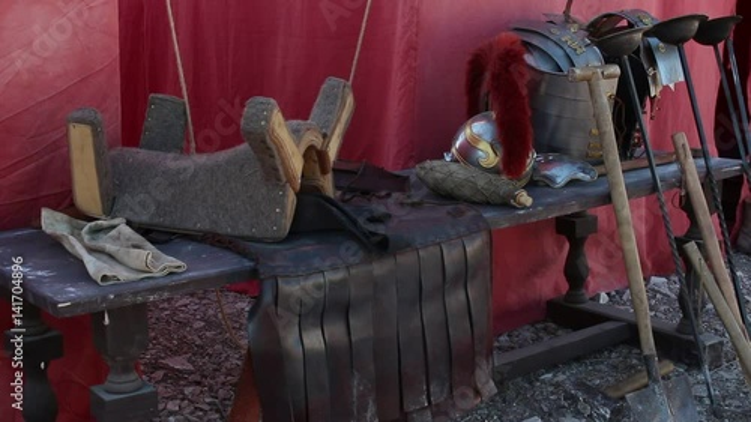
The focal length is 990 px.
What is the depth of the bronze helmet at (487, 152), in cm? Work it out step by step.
Edge pixels: (455, 133), (535, 160)
Actual size ~ 24.5 cm
Apparent size = sqrt((535 - 455)**2 + (160 - 133)**2) = 84 px
Distance = focal length * actual size / apparent size = 990 * 24.5 / 84 = 288.8 cm
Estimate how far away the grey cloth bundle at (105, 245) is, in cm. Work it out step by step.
Edge pixels: (41, 209), (186, 267)
Actual size ~ 33.0 cm
Apparent size = sqrt((186 - 41)**2 + (267 - 209)**2) = 156 px
Distance = focal length * actual size / apparent size = 990 * 33.0 / 156 = 209.4 cm
